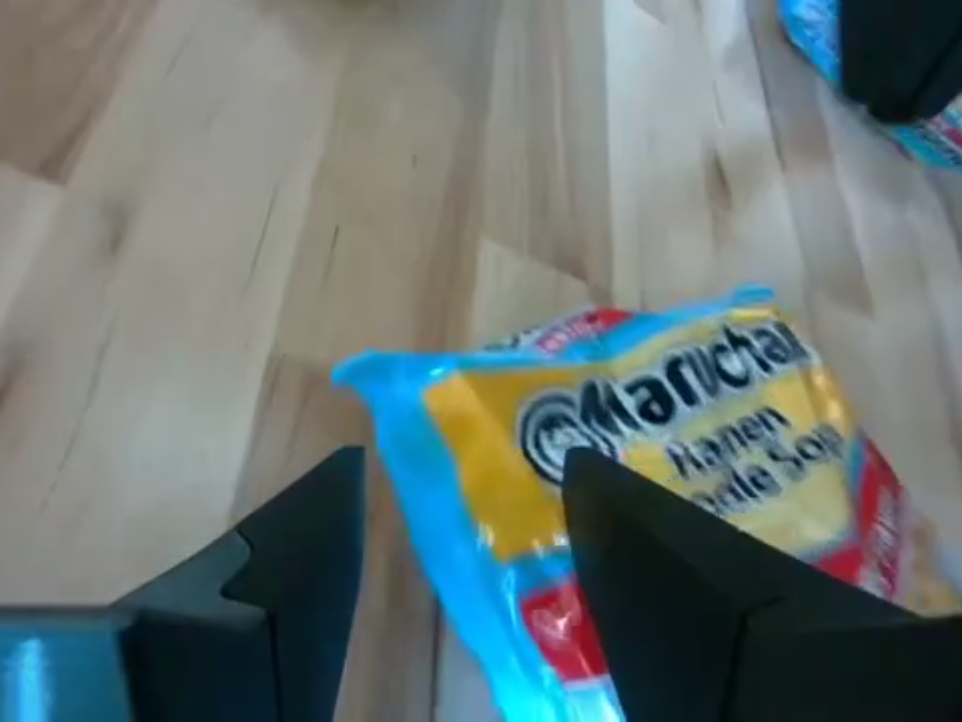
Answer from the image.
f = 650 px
how far till the fingertips are even with the lime chili shrimp packet located at x=688, y=390
Use centimeters.
2.9 cm

Aligning with the lime chili shrimp packet located at x=688, y=390. Lateral correction? Vertical correction?
(A) left by 4.7 cm / up by 0.5 cm
(B) right by 4.7 cm / up by 0.5 cm
(B)

